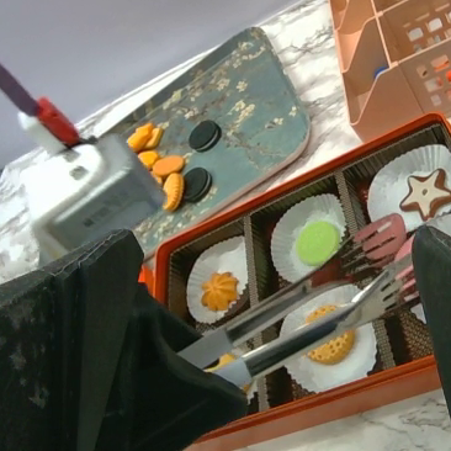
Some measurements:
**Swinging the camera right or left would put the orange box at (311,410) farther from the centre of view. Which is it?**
left

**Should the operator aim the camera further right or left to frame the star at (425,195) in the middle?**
right

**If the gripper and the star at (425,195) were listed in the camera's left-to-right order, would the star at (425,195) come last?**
yes

